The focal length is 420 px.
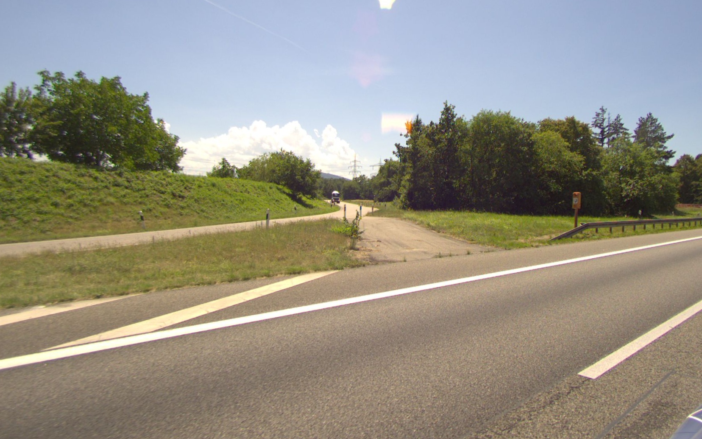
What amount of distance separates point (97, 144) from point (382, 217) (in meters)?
21.5

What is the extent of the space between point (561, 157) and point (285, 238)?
3366cm

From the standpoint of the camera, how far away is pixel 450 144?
41285 millimetres

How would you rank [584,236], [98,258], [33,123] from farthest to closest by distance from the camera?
[33,123] > [584,236] > [98,258]

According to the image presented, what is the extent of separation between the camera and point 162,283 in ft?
26.1

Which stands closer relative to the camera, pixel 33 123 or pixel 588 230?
pixel 588 230

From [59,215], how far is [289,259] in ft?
54.4

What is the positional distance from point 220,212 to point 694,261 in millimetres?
28473

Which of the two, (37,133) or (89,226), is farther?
(37,133)

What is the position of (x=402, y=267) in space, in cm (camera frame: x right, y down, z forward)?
(129, 113, 1034)

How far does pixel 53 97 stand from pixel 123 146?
5591 millimetres

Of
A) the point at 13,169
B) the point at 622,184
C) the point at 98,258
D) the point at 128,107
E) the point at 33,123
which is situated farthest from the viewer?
the point at 622,184

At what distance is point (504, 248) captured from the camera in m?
14.8

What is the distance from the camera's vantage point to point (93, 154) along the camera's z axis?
35.2 meters

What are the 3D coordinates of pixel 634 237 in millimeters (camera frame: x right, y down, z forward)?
(13727, 838, 19990)

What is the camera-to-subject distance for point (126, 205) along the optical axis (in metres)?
26.4

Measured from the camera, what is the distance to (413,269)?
392 inches

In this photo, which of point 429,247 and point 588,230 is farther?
point 588,230

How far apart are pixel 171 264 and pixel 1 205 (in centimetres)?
1559

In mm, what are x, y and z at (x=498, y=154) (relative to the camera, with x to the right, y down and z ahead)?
(14044, -5919, 39341)

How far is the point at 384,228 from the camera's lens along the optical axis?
21.5 metres

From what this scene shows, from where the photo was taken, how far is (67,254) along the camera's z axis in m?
10.9

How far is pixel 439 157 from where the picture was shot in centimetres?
4318
